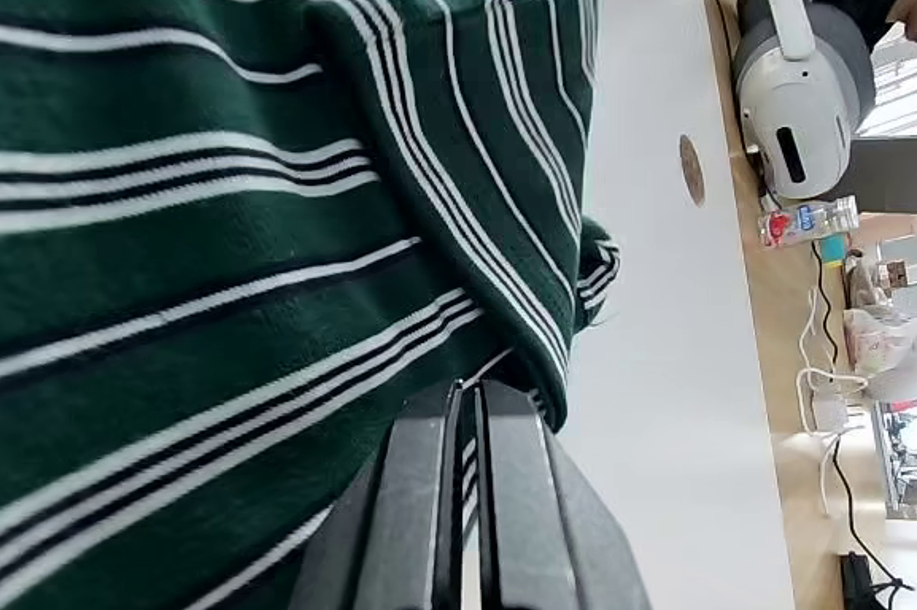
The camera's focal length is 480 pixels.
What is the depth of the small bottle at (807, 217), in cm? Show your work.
Physical span: about 3.9 cm
Opposite edges: (804, 202), (813, 241)
Span in the image = sqrt((813 - 804)^2 + (241 - 202)^2) = 40 px
Distance = focal length * physical span / span in the image = 480 * 3.9 / 40 = 46.8 cm
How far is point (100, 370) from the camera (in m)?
0.064
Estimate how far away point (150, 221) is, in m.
0.072
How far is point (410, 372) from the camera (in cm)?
10.7
